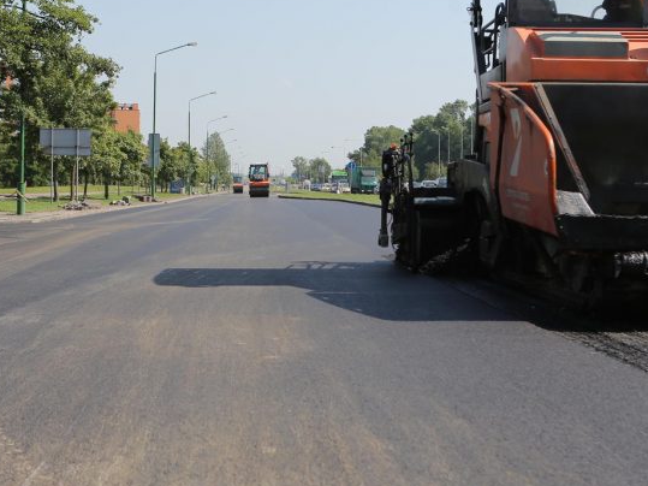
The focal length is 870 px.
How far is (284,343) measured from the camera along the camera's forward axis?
6.10 metres

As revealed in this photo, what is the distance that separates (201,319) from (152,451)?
11.3ft

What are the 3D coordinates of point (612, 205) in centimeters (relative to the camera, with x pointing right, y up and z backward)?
(217, 29, -676)

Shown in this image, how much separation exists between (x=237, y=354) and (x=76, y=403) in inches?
58.3

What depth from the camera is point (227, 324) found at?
22.6ft

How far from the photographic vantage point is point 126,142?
67.0 meters

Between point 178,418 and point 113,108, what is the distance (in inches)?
1804

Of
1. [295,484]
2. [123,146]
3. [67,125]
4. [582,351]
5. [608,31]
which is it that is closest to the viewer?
[295,484]

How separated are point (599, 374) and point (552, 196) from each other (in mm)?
1659

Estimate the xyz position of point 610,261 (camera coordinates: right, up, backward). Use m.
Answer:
(2.05, -0.13, -6.47)

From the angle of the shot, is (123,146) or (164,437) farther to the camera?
(123,146)

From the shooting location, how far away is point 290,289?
29.8ft

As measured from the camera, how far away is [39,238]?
55.1 ft

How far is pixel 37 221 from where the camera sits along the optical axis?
990 inches

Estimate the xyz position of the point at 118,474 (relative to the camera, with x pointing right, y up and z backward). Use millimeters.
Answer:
(-802, -901, -3401)

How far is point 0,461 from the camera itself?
11.5 feet

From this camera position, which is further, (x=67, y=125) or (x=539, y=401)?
(x=67, y=125)

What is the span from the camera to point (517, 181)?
7.12 m

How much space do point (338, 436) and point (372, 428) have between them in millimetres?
198

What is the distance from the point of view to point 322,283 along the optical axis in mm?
9738

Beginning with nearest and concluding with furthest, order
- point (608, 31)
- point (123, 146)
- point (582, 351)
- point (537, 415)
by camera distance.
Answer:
1. point (537, 415)
2. point (582, 351)
3. point (608, 31)
4. point (123, 146)

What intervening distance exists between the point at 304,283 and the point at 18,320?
3581 mm
